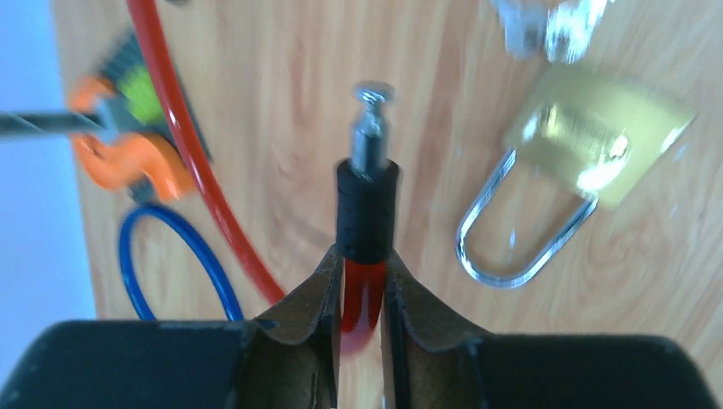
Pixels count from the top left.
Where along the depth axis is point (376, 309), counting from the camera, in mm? Approximately 123 mm.
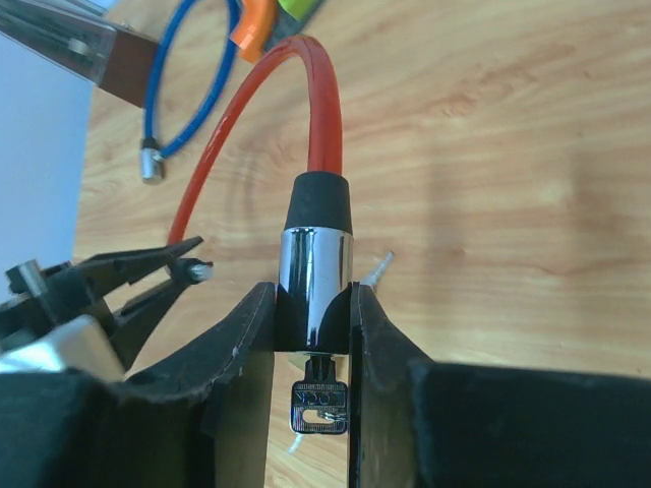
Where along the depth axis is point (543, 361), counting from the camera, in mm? Approximately 239 mm.
